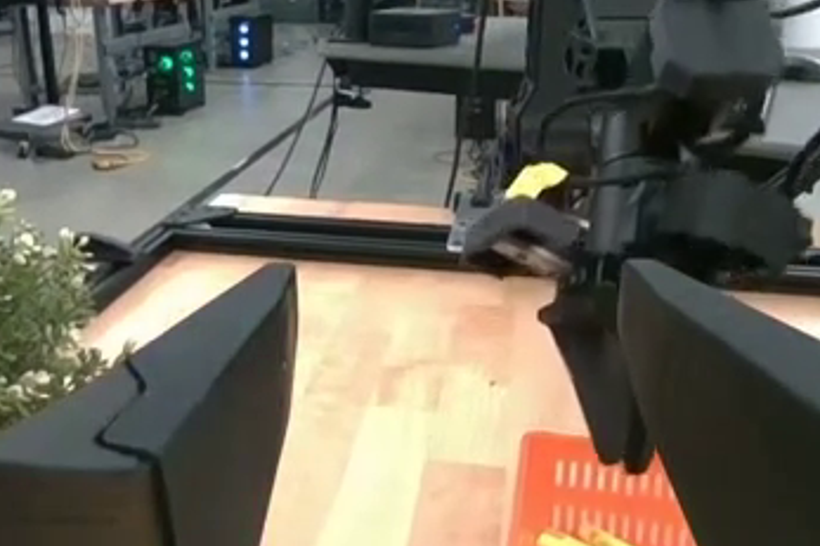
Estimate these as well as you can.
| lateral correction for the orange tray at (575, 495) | right |
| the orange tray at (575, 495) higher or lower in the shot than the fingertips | lower |
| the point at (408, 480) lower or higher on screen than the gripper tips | lower |
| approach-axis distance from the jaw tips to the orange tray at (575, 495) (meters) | 0.21 |
